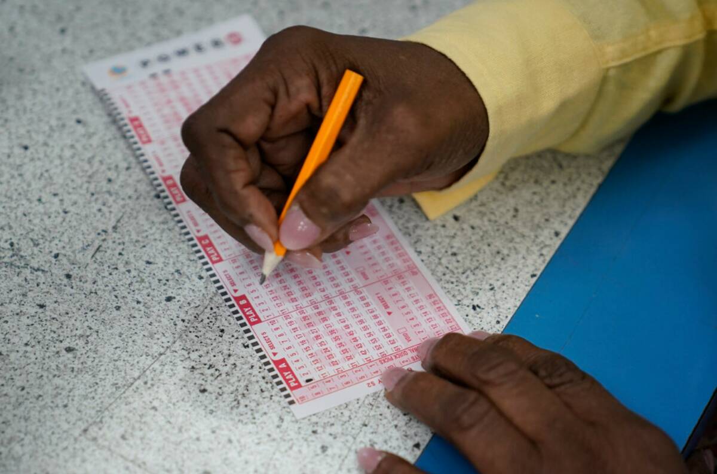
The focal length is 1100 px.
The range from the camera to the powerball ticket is 17.5 in.
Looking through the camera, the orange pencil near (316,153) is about 16.3 in away.
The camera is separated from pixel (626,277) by 18.3 in.
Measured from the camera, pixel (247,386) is 16.5 in away.
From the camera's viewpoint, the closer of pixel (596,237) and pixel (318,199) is pixel (318,199).
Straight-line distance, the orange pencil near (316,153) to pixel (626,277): 5.8 in.
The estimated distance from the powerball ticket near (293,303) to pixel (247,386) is 1.7 in.
